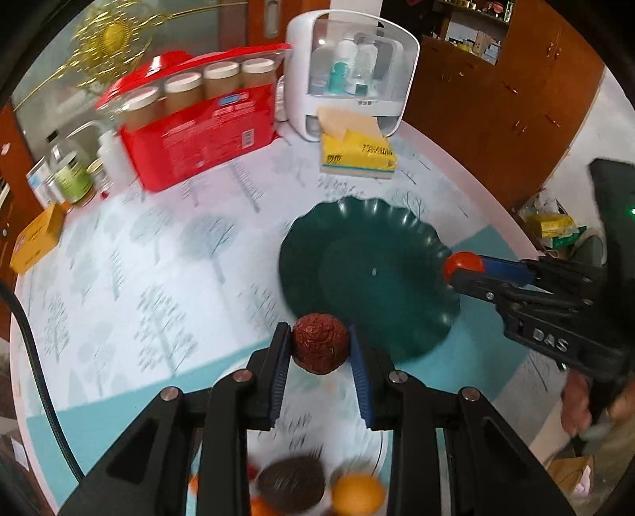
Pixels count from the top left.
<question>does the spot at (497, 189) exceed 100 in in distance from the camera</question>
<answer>no</answer>
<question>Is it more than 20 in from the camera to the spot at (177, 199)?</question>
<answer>no</answer>
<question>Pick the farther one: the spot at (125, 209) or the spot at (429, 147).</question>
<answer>spot at (429, 147)</answer>
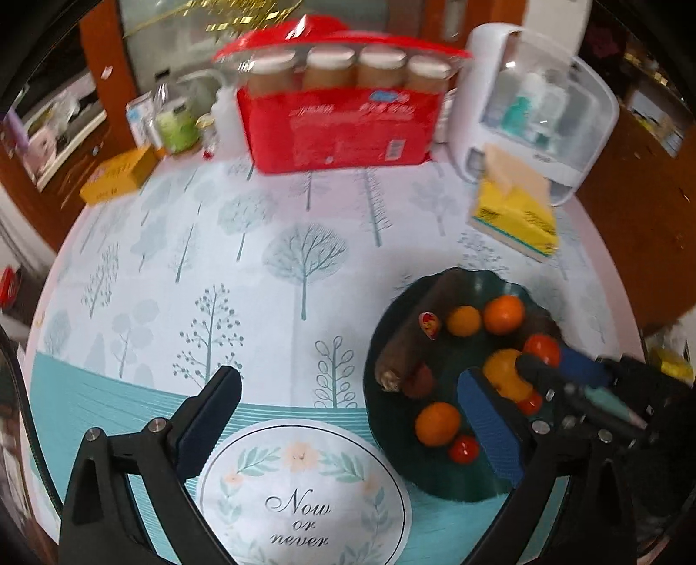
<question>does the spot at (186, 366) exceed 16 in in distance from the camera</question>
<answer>no</answer>
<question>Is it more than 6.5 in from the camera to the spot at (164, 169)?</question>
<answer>yes</answer>
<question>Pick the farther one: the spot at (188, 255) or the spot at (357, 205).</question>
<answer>spot at (357, 205)</answer>
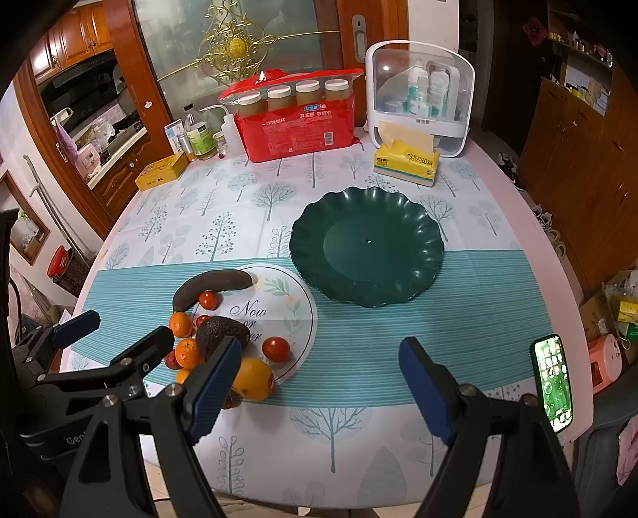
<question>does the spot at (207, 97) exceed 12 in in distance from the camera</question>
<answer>yes</answer>
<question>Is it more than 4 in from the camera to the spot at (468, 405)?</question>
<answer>no</answer>
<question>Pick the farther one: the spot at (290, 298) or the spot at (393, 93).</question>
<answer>spot at (393, 93)</answer>
